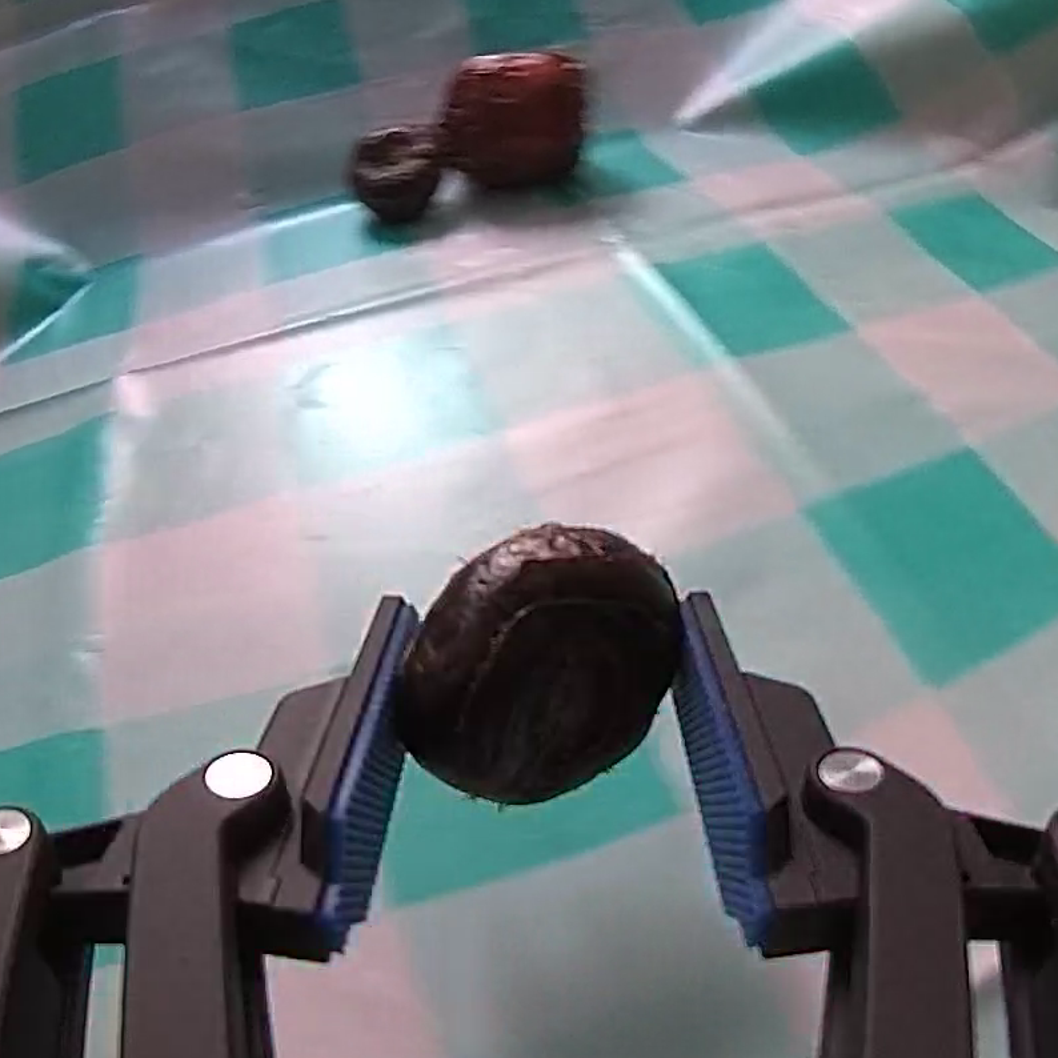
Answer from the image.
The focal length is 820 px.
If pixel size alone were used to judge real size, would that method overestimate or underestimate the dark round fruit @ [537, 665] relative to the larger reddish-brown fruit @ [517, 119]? Overestimate.
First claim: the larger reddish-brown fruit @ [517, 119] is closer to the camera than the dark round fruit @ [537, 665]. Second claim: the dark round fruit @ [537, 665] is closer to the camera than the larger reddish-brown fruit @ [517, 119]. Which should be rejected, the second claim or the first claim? The first claim.
